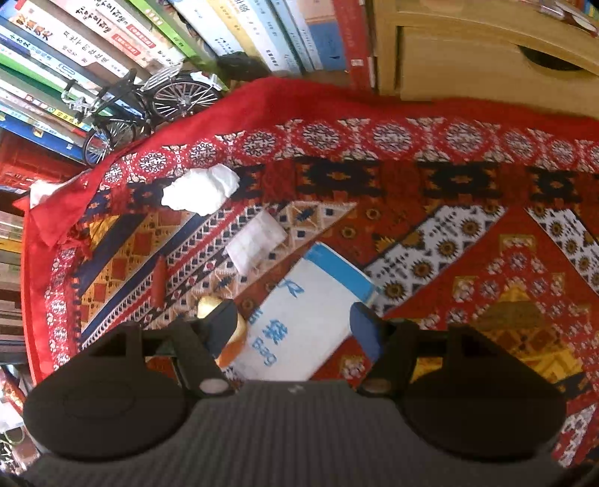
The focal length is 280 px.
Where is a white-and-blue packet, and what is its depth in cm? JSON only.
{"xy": [311, 311], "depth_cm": 18.5}
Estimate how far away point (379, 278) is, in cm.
17.8
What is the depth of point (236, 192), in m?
0.211
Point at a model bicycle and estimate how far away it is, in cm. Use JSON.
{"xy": [150, 105], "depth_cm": 20.3}
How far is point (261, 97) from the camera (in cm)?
20.2
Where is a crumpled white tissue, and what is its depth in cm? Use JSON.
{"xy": [200, 189], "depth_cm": 19.6}
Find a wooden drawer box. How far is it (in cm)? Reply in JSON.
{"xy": [468, 64], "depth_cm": 12.6}
